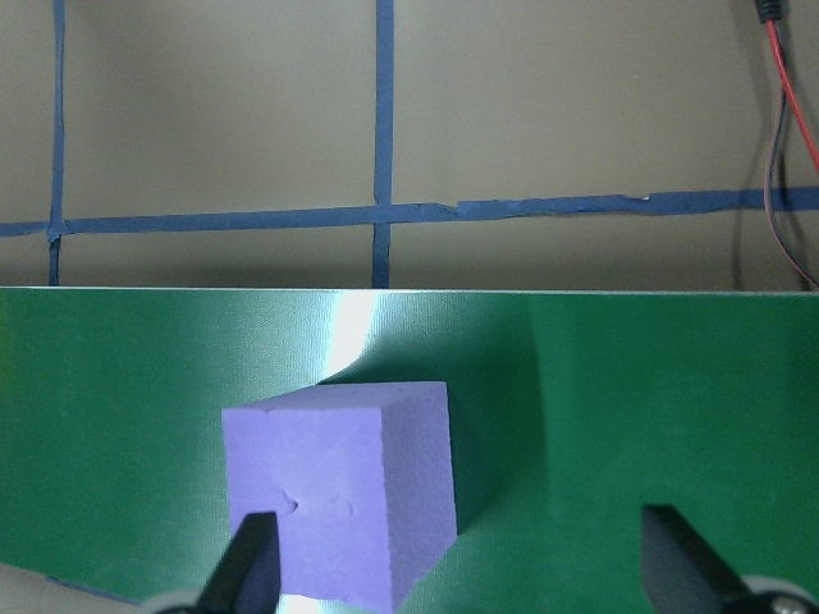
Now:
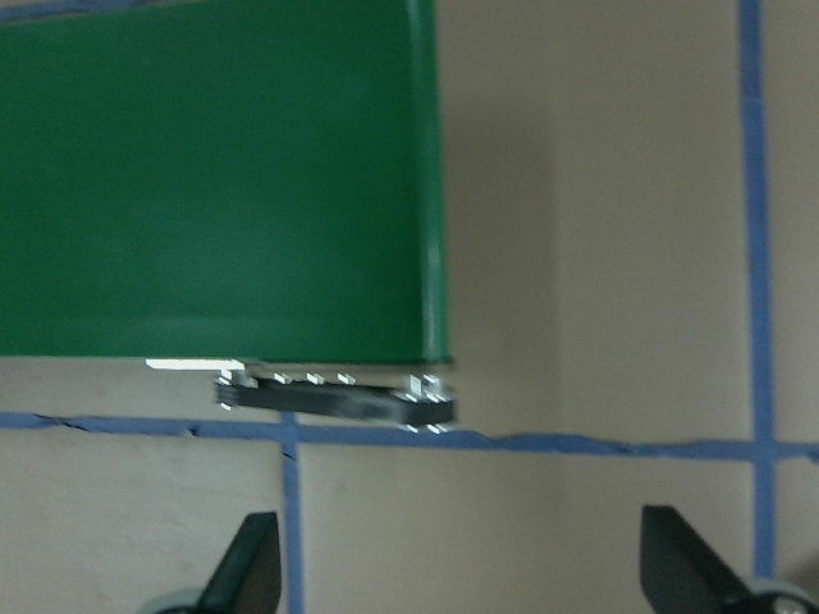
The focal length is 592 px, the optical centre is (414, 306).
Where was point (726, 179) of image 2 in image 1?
out of view
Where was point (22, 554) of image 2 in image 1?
out of view
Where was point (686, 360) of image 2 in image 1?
out of view
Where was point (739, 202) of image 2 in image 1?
out of view
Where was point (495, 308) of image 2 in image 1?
out of view
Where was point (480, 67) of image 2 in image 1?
out of view
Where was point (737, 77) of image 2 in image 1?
out of view
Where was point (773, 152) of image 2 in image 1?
out of view
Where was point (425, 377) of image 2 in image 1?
out of view
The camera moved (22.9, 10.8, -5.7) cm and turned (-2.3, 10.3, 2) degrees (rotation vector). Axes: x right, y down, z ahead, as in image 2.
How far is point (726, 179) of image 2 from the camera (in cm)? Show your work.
In image 1: out of view, so can't triangulate
Depth by eye ≈ 27.9 cm
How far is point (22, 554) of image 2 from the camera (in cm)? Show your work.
In image 1: out of view, so can't triangulate
Depth by eye ≈ 36.6 cm
